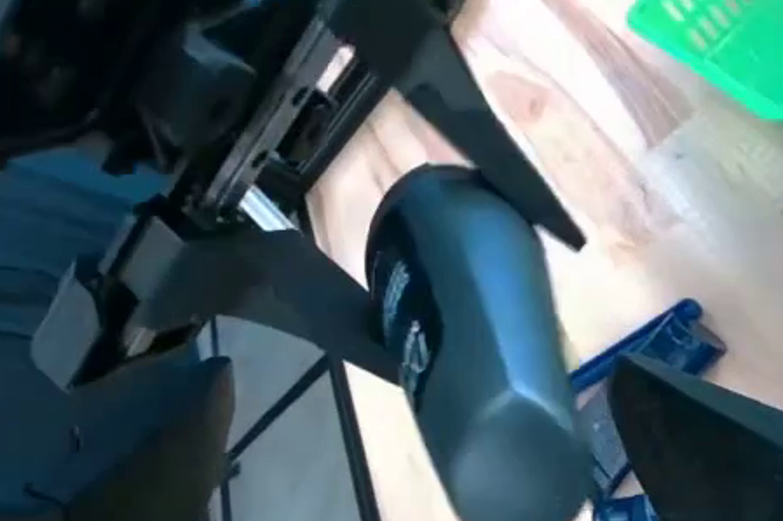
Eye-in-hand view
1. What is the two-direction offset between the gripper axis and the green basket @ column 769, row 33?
188 mm right, 78 mm up
